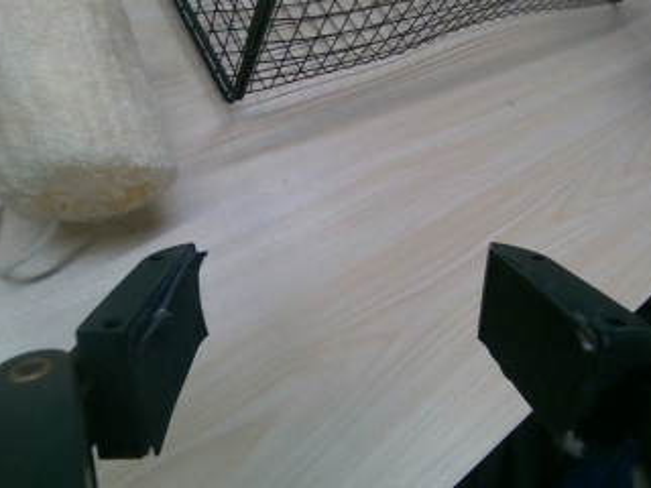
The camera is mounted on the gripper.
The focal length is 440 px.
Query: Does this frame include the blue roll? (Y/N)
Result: N
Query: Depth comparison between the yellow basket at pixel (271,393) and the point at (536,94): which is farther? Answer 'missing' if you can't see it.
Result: missing
